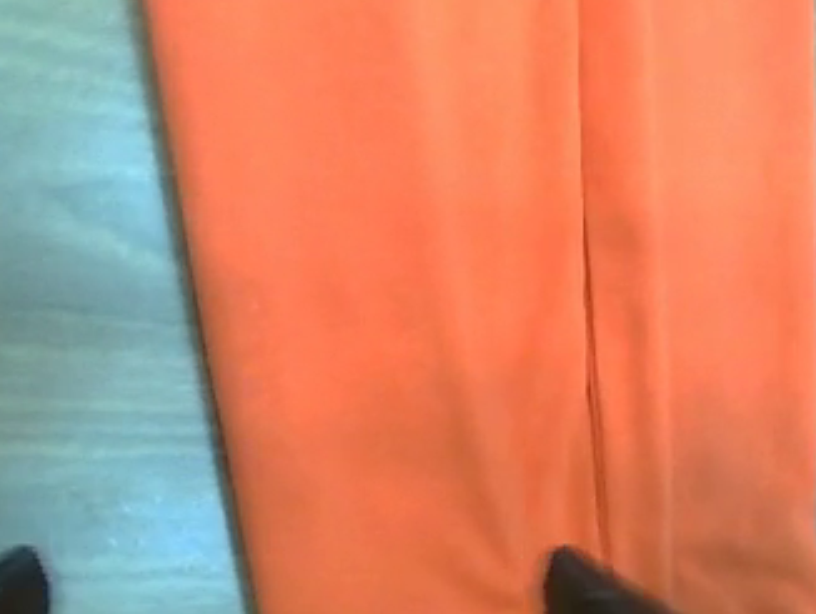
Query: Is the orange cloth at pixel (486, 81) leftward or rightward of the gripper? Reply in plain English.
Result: To grasp the orange cloth, the jaws have to slide right.
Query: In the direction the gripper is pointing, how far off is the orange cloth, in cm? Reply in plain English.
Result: Ignoring sideways offset, the orange cloth is ahead of the fingertips along the gripper's pointing direction by 14.7 cm.
